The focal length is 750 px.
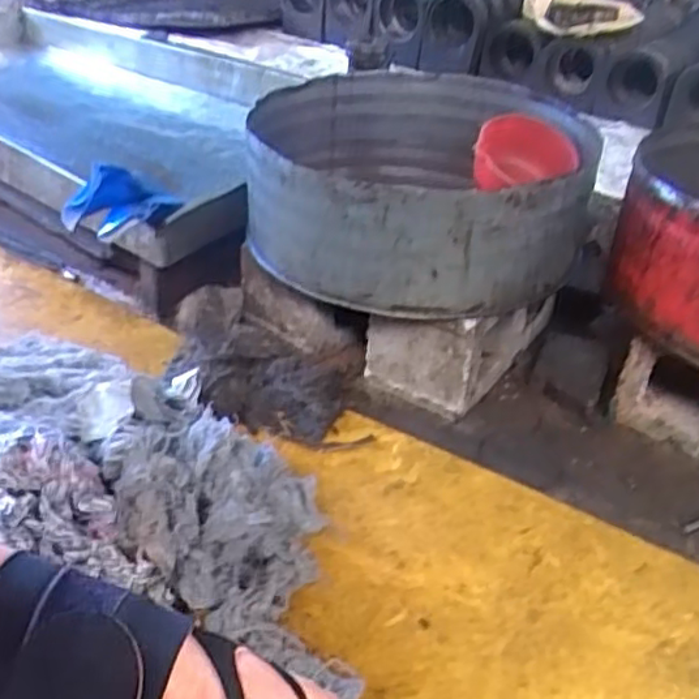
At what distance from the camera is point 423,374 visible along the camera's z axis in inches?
45.68

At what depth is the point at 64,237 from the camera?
4.751 feet

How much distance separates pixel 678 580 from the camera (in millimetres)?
921

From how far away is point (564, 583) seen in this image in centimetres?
91.5

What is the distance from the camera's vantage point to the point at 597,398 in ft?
3.774

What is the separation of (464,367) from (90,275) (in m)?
0.778

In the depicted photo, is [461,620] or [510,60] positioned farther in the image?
[510,60]

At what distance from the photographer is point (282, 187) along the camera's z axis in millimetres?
1061

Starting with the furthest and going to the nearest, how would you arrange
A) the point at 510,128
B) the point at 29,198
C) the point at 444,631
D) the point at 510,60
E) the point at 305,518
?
1. the point at 510,60
2. the point at 29,198
3. the point at 510,128
4. the point at 305,518
5. the point at 444,631

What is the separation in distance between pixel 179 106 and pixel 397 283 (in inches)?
48.00

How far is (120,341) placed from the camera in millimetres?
1284

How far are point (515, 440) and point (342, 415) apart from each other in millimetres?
265

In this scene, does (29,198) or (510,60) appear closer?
(29,198)

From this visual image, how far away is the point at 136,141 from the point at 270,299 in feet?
2.261

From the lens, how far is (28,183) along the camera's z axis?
1.428 meters

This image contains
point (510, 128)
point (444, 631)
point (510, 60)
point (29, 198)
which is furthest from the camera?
point (510, 60)

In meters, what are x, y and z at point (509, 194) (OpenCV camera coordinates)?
(0.206, -0.199, 0.965)

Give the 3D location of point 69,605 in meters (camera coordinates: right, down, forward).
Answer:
(-0.109, 0.100, 0.293)

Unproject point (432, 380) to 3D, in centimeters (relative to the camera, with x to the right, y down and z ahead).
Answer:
(12.7, 4.7, 115.1)

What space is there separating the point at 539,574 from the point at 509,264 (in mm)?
411

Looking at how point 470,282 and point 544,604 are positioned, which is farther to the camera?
point 470,282

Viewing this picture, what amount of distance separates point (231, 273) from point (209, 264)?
44mm

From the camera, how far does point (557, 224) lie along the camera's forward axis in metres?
1.051
